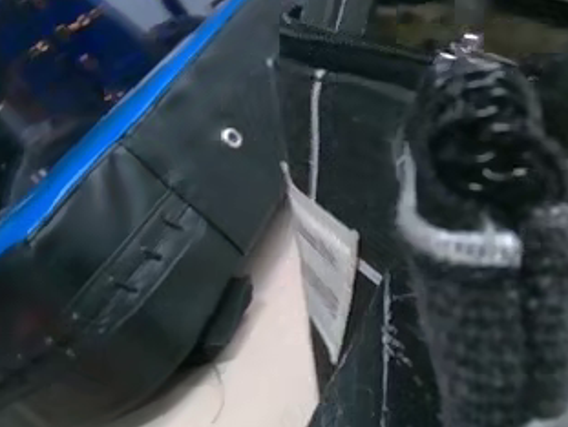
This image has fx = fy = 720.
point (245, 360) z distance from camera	39.3 cm
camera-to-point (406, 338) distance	7.2 cm
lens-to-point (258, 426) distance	33.1 cm
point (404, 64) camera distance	11.2 cm
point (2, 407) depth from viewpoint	45.7 cm
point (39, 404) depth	44.2 cm
